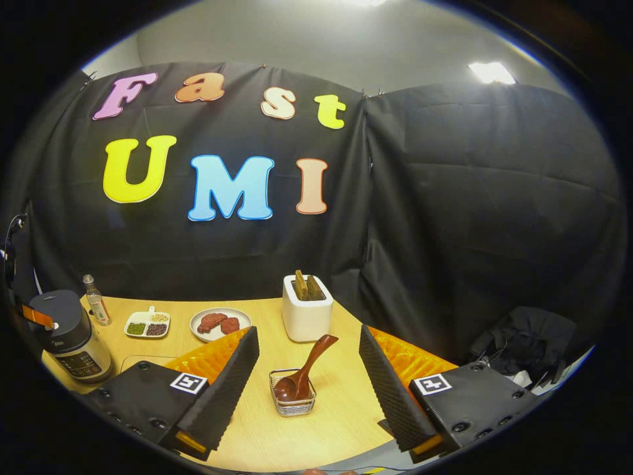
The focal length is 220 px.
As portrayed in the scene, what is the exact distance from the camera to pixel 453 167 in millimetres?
783

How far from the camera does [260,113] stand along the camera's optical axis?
81.5 cm

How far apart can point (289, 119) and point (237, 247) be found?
2.477 ft

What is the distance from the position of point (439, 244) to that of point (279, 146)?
0.901 m

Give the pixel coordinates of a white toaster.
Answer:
(306,314)

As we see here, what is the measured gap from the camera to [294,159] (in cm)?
96.6

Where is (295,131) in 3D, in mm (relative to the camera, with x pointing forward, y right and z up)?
(940, -100, 603)

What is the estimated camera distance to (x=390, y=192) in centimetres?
106.6

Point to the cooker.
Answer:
(68,336)

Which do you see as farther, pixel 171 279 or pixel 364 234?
pixel 364 234

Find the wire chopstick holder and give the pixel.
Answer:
[292,406]

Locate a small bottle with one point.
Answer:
(97,309)

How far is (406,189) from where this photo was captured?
0.996 m

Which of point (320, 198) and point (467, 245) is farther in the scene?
point (320, 198)

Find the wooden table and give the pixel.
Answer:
(324, 429)

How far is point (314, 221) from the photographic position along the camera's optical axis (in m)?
1.075

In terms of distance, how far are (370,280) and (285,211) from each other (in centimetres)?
58.6

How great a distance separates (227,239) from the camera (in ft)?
2.779

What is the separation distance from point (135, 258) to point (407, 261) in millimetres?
1245

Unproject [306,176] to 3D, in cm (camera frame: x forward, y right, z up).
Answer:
(100.5, -4.6, 34.0)

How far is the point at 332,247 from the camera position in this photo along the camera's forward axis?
1126mm

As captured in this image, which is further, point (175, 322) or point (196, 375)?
point (175, 322)

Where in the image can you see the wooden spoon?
[304,369]
